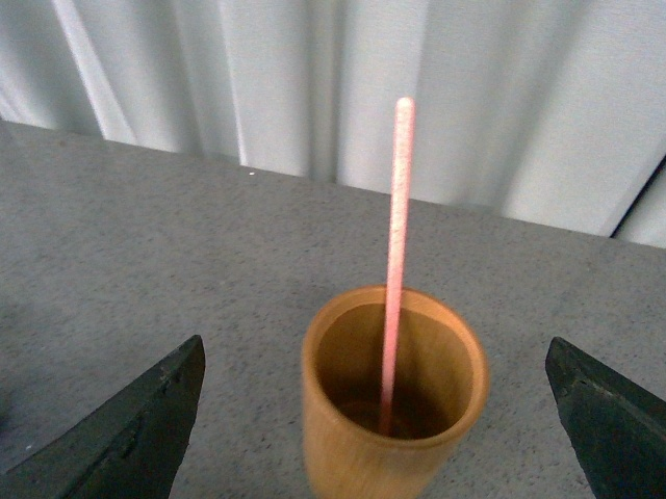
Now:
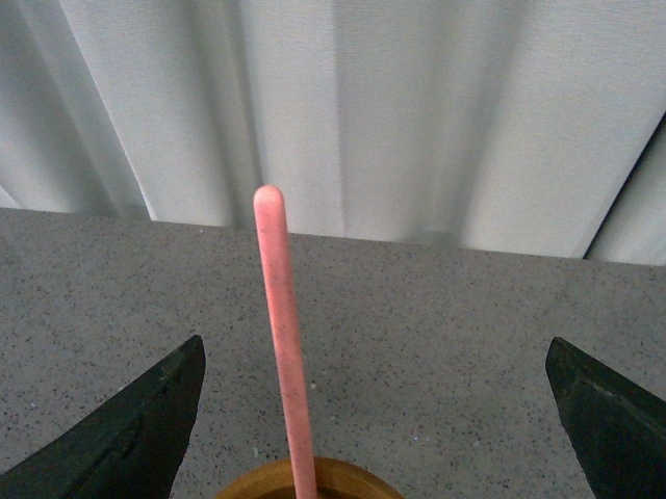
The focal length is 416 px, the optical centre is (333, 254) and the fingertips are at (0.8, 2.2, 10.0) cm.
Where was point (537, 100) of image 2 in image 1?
[583, 89]
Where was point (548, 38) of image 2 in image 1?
[599, 38]
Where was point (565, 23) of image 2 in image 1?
[614, 26]
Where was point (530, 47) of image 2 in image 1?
[583, 44]
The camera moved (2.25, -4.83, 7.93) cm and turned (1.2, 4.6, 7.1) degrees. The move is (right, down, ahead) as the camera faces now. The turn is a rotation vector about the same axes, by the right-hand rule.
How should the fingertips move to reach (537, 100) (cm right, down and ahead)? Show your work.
Same point in image 1: (583, 89)
Lens distortion: small
Corrected for the turn = (583, 89) rotated by (-1.2, -4.6, -7.1) degrees = (517, 79)
Shift in y = 79 − 100 = -21 px
Pixels from centre = 79 − 254 = -175 px
Depth = (focal length × move down − pixels from centre × move ahead) ÷ shift = (416 × (-4.83) − (-175) × 7.93) ÷ (-21) = (-2009.28 − (-1387.75)) ÷ (-21) = -621.53 ÷ (-21) = 29.6 cm
Right of the camera ≈ 14.6 cm
Down from the camera ≈ -11.1 cm
From the fingertips = (right, down, depth) − fingertips = (14.6, -11.1, 29.6) − (0.8, 2.2, 10.0) = (13.8, -13.3, 19.6) cm
Between the fingers? no
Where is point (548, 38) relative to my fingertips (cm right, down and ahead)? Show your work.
Same point in image 1: (599, 38)
Lens distortion: small
Corrected for the turn = (599, 38) rotated by (-1.2, -4.6, -7.1) degrees = (526, 31)
Shift in x = 526 − 548 = -22 px
Pixels from centre = 526 − 333 = 193 px
Depth = (focal length × move right − pixels from centre × move ahead) ÷ shift = (416 × 2.25 − 193 × 7.93) ÷ (-22) = (936 − 1530.49) ÷ (-22) = -594.49 ÷ (-22) = 27.0 cm
Right of the camera ≈ 14.2 cm
Down from the camera ≈ -14.2 cm
From the fingertips = (right, down, depth) − fingertips = (14.2, -14.2, 27.0) − (0.8, 2.2, 10.0) = (13.4, -16.4, 17.0) cm
Between the fingers? no
